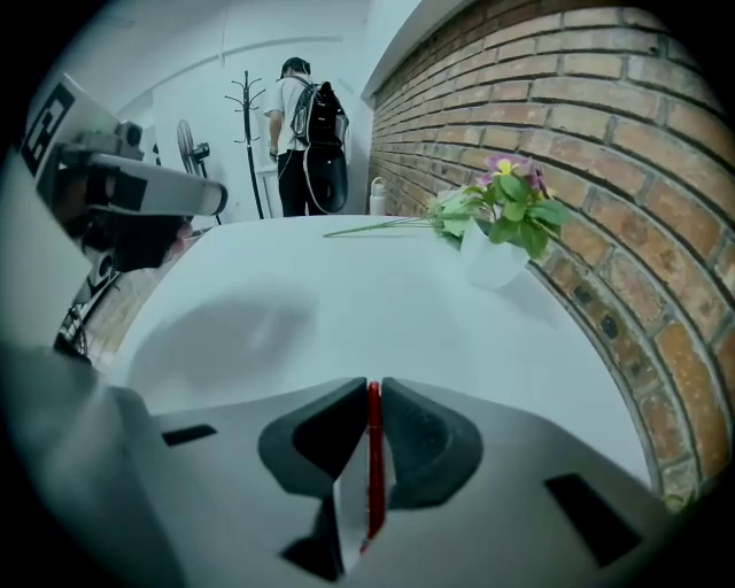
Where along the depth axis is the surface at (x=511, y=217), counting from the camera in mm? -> 113
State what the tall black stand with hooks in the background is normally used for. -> Hanging coats and hats
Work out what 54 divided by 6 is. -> 54 divided by 6 is 9.
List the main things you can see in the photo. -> Table, potted flowers, brick wall, person, backpack, coat stand, fan, gripper
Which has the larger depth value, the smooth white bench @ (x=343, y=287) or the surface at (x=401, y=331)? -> smooth white bench @ (x=343, y=287)
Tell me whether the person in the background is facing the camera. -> No, the person has their back to the camera.
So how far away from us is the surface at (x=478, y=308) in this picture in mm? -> 173
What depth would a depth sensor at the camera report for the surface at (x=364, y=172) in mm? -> 1671
